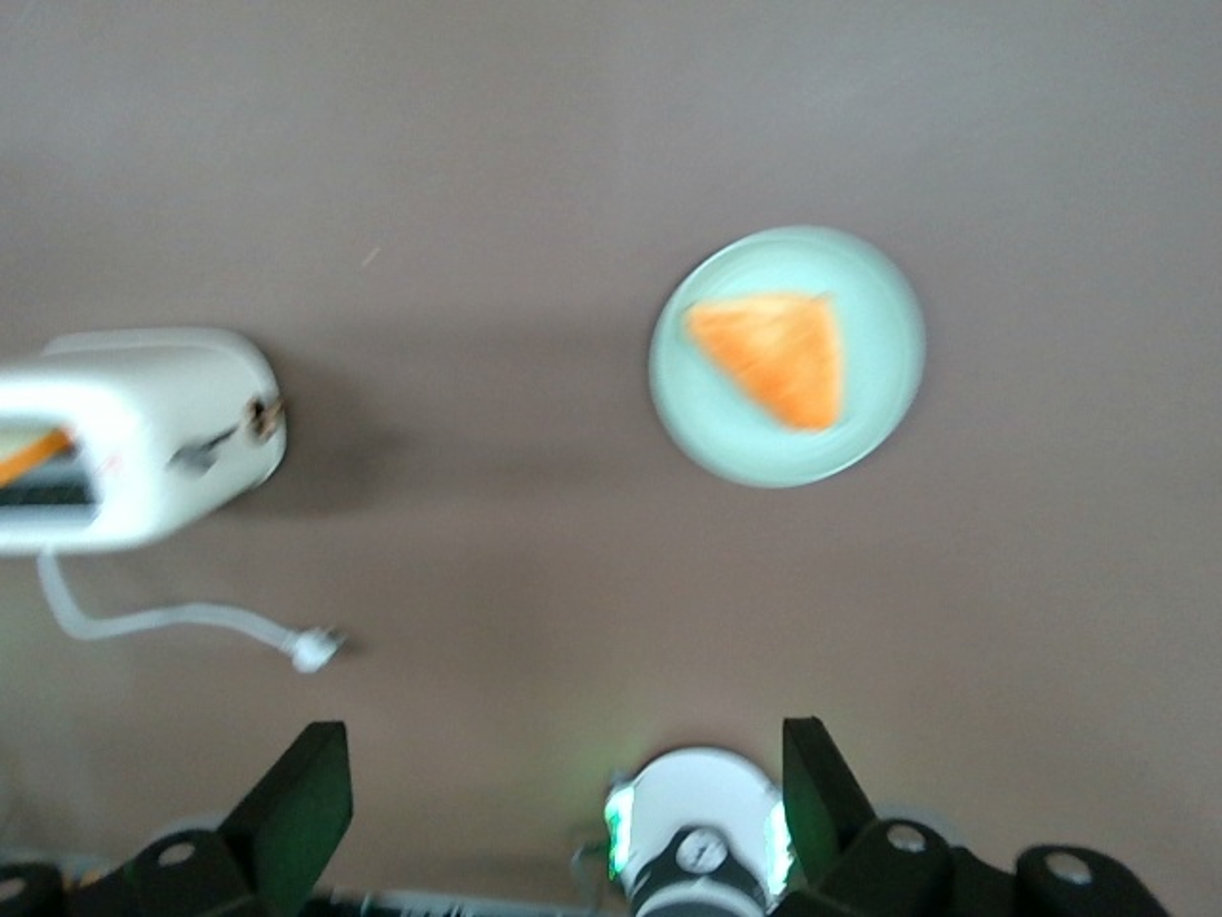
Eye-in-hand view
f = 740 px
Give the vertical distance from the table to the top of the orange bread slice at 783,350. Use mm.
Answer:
33
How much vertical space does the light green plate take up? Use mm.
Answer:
21
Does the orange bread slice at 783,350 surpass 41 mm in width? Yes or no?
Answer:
Yes.
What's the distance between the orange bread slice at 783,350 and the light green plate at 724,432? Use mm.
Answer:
85
